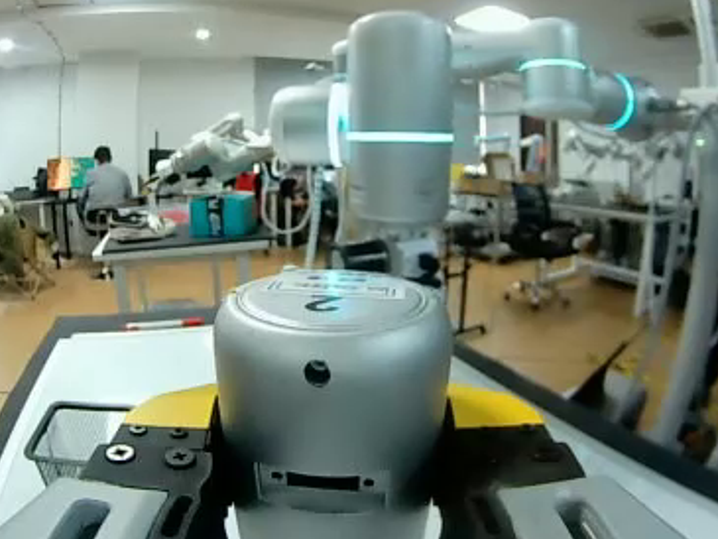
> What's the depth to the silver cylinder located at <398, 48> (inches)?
Roughly 13.0 inches from the viewpoint.
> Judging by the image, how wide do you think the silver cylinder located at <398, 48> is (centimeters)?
I'd say 9.0 centimeters.
